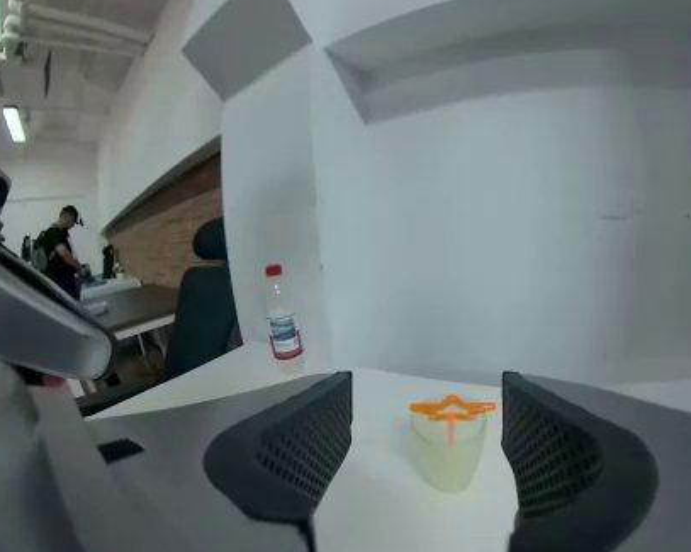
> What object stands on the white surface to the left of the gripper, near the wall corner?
A plastic bottle
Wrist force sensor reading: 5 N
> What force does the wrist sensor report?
5 N
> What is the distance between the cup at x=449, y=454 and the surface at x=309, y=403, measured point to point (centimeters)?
21.0 cm
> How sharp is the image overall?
It is somewhat soft and lacks fine detail.
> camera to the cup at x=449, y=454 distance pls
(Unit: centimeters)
21.5 cm
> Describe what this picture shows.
A dark two-fingered gripper is held over a white surface with a pale cup topped by an orange piece between its fingers, a bottle near the wall, and a person standing in the background room.
